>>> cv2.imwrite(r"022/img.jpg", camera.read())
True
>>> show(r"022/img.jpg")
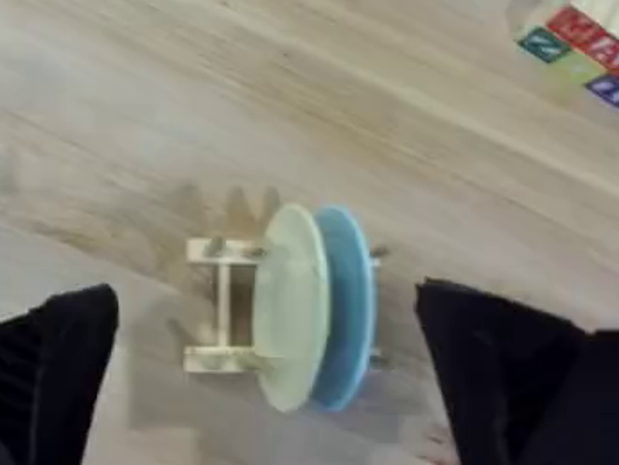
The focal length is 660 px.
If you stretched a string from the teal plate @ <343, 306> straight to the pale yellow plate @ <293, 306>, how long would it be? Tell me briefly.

roughly 2.9 cm

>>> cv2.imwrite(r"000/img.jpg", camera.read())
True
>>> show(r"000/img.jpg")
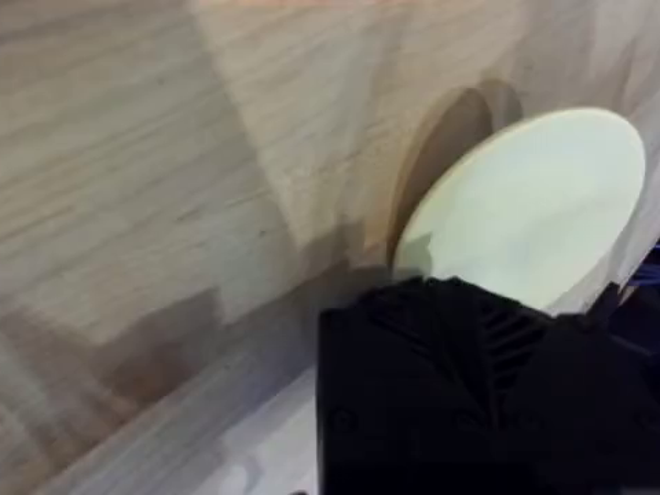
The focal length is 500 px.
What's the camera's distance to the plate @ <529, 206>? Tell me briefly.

Its depth is about 19.8 cm.

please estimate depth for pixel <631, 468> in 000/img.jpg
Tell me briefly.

Around 10.4 cm.

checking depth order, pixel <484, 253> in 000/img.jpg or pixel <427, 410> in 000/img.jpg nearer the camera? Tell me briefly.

Pixel <427, 410> in 000/img.jpg is in front.

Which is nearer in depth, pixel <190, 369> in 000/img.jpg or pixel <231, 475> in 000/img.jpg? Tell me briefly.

Looks like pixel <190, 369> in 000/img.jpg.

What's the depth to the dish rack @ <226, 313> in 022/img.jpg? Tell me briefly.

The depth is 41.3 cm.

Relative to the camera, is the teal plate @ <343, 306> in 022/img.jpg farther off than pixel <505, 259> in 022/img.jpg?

No.

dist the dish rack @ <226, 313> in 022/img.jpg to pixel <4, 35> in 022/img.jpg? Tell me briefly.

22.9 cm or so.

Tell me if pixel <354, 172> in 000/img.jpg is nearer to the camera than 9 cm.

No.

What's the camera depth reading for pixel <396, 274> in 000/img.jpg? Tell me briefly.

The depth is 19.2 cm.

